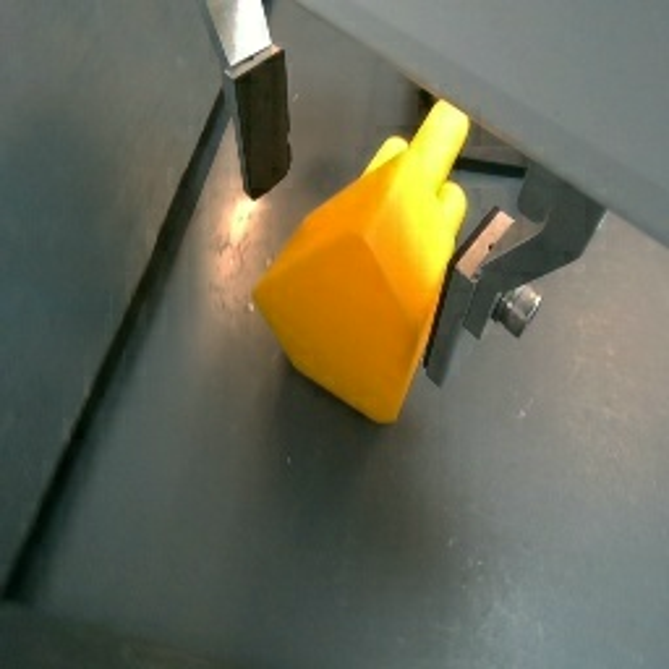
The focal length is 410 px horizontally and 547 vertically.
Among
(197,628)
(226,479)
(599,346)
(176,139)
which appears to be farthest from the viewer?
(176,139)

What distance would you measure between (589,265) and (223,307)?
0.183m

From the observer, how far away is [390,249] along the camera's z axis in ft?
0.401

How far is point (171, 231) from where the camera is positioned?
210 millimetres

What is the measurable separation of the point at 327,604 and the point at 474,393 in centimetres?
8.7

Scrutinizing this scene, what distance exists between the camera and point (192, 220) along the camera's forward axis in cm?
21.7

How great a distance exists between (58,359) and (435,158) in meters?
0.157

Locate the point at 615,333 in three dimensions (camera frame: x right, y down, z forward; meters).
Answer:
(0.133, 0.000, 0.186)

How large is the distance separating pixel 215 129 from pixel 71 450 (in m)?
0.163

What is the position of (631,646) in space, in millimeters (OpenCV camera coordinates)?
(98, 76, 131)

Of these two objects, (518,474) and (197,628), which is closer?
(197,628)

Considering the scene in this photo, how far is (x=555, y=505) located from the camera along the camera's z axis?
15.1 cm

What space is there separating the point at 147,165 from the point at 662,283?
10.21 inches

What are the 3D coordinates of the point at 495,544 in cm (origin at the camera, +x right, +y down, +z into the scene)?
(6.0, 5.7, 14.5)

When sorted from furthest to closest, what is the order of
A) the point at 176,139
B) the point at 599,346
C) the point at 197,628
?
the point at 176,139
the point at 599,346
the point at 197,628

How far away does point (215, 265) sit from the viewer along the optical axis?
7.99 inches

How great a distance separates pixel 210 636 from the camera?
0.432 ft

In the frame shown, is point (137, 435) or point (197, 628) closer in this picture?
point (197, 628)

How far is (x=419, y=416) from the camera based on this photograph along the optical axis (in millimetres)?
167

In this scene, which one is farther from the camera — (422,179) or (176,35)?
(176,35)

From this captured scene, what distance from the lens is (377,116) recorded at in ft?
0.853

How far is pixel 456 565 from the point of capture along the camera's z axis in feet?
0.465

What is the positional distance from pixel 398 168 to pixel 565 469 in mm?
109
